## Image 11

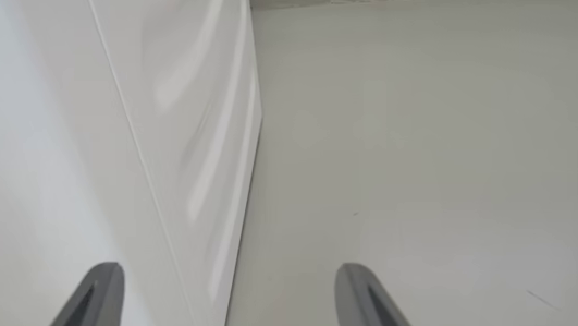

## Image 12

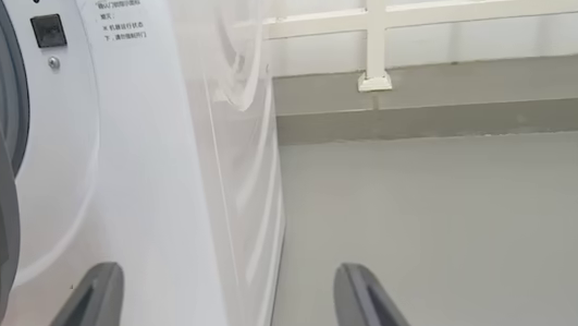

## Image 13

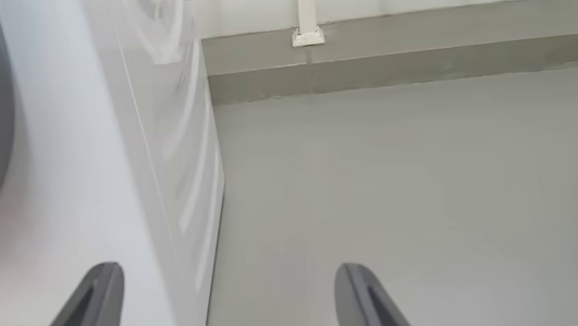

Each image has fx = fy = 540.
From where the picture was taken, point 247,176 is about 1013 mm away.
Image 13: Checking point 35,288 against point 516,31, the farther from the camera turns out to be point 516,31.
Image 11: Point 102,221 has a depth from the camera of 242 mm.
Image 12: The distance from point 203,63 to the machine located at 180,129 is 66 mm.
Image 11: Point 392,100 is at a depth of 796 mm.
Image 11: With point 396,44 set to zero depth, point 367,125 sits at -158 mm.
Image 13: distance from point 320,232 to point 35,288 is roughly 468 mm
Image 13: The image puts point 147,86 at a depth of 508 mm.
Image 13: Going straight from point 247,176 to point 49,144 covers 607 mm.
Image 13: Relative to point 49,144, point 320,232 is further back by 436 mm.
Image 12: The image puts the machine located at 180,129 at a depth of 390 mm.
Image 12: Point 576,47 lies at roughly 1431 mm from the camera.
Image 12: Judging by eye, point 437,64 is 1467 mm from the camera.
